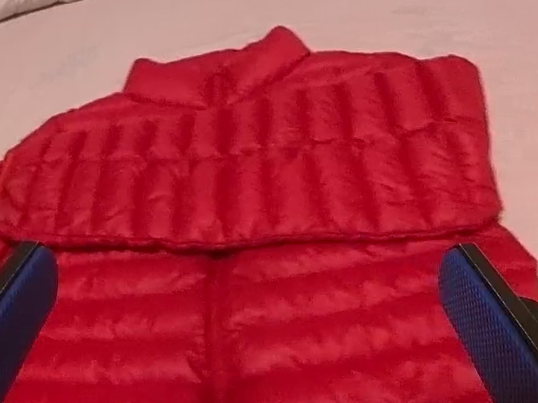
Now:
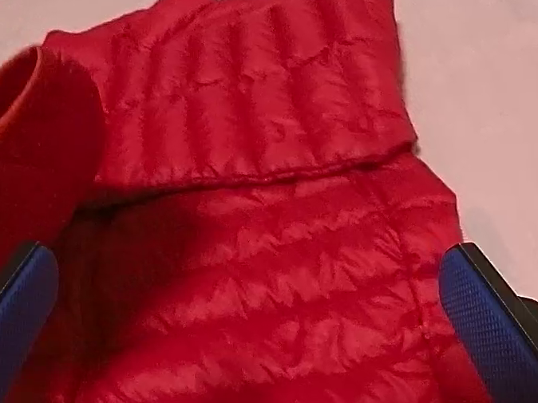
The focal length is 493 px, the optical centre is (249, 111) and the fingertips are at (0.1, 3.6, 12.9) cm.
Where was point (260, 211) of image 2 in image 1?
[376, 265]
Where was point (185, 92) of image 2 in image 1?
[302, 148]
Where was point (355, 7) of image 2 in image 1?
[455, 85]
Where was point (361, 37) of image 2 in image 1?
[462, 115]
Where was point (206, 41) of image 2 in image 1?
[313, 98]
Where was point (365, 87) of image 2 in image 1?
[465, 162]
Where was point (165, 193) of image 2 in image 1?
[287, 243]
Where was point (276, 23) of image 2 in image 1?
[382, 90]
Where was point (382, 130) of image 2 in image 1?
[480, 202]
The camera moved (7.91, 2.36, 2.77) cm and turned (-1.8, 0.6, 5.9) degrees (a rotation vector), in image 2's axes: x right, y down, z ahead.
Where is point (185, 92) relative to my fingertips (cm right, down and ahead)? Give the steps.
In image 1: (302, 148)
Lens distortion: small
Without the rotation = (302, 148) rotated by (1.8, -0.6, -5.9) degrees = (299, 127)
Parallax in x = 299 - 185 = 114 px
Pixels from centre = 299 - 249 = 50 px
Depth = (focal length * move right - pixels from centre * move ahead) / parallax = (493 * 7.91 - 50 * 2.77) / 114 = (3899.63 - 138.5) / 114 = 3761.13 / 114 = 33.0 cm
Right of the camera = (x - centre x) * depth / focal length = (185 - 249) * 33.0 / 493 = -4.3 cm
Down from the camera = (y - centre y) * depth / focal length = (92 - 111) * 33.0 / 493 = -1.3 cm
From the fingertips = (right, down, depth) - fingertips = (-4.3, -1.3, 33.0) - (0.1, 3.6, 12.9) = (-4.4, -4.9, 20.1) cm
Is that point where the fingertips would close? no
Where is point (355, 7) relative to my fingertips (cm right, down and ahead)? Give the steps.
In image 1: (455, 85)
Lens distortion: too large to triangulate
Depth by eye: about 32.9 cm
Right of the camera: about 7.3 cm
Down from the camera: about -7.2 cm
From the fingertips = (right, down, depth) - fingertips = (7.3, -7.2, 32.9) - (0.1, 3.6, 12.9) = (7.2, -10.8, 20.0) cm
Is that point where the fingertips would close? no
